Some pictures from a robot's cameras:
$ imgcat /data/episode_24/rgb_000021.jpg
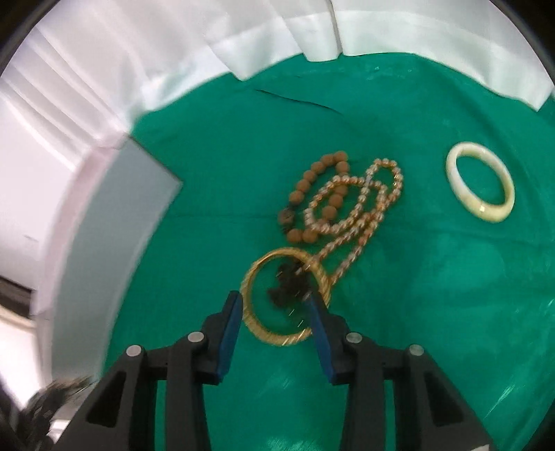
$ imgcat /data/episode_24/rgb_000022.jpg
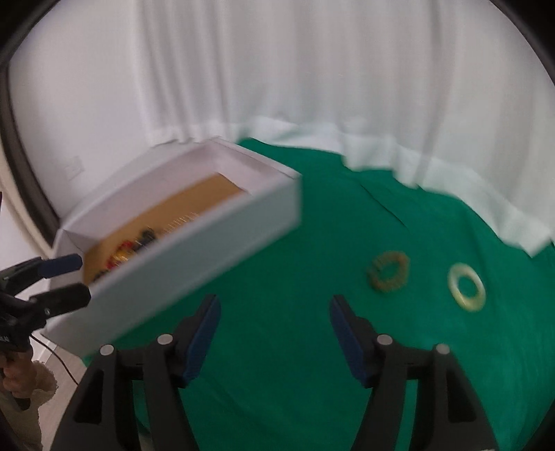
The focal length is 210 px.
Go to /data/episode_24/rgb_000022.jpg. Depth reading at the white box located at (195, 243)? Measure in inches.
It's about 9.9 inches away.
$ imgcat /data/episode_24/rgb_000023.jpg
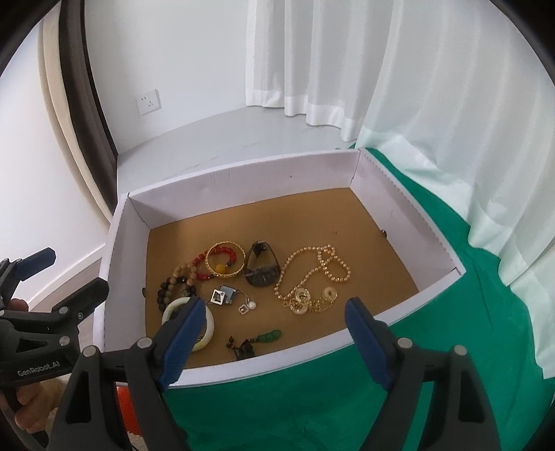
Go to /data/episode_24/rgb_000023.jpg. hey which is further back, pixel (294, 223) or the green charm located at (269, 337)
Pixel (294, 223), I'd say.
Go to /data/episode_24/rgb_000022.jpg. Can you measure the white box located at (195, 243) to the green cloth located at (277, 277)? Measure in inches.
About 4.9 inches, straight-line.
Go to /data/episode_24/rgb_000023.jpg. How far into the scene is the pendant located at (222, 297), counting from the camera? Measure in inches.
The depth is 11.0 inches.
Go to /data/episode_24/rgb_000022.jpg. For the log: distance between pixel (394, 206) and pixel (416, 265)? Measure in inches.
5.8 inches
